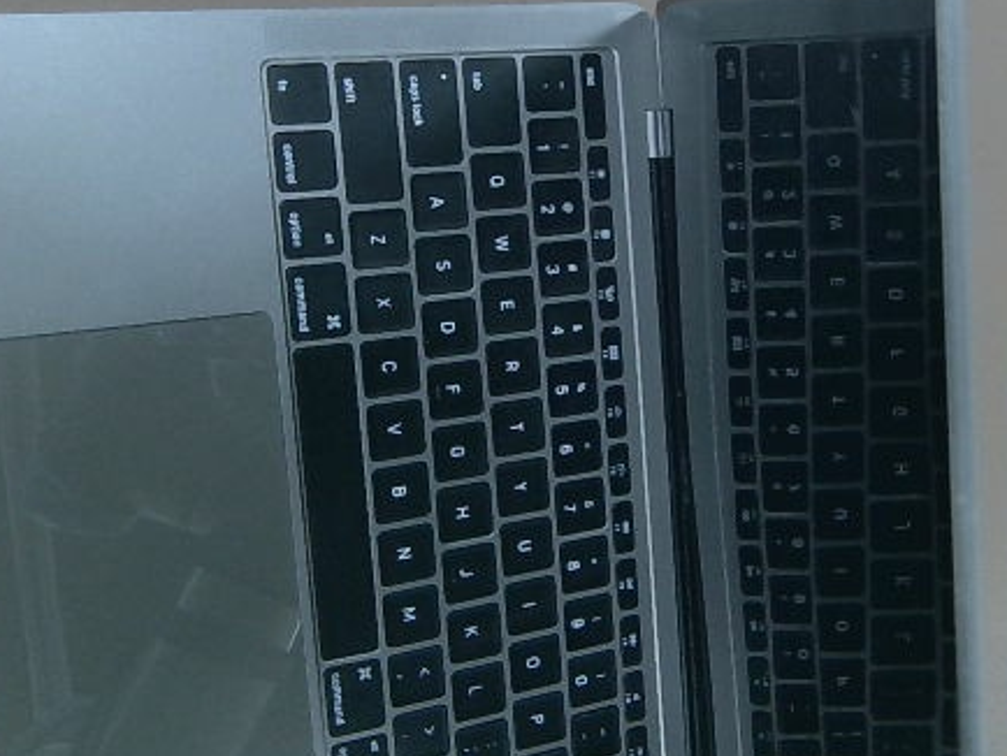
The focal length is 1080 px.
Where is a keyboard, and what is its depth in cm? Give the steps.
Pixel: (444, 184)
Opposite edges: (300, 442), (626, 421)
Size in pixels = √((626 - 300)² + (442 - 421)²) = 327 px
Real size ≈ 10.5 cm
Distance from the camera = focal length · real size / size in pixels = 1080 · 10.5 / 327 = 34.7 cm
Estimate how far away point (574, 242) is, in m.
0.353
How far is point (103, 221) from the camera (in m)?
0.309
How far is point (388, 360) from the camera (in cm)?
33.6
